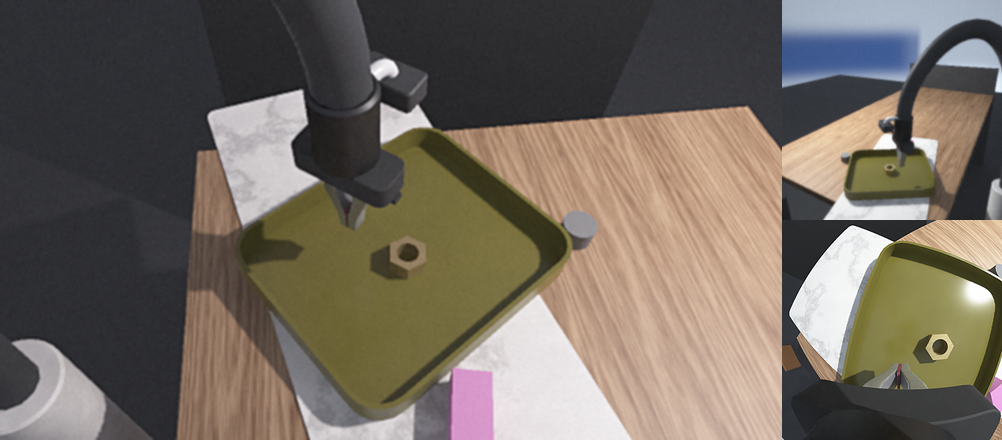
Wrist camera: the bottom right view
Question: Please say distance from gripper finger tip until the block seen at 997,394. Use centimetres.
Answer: approx. 20.2 centimetres

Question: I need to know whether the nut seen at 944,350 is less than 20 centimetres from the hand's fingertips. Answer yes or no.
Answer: yes

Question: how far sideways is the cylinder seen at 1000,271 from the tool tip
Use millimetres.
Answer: right by 194 millimetres

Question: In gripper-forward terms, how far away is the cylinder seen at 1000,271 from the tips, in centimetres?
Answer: approx. 4.6 centimetres

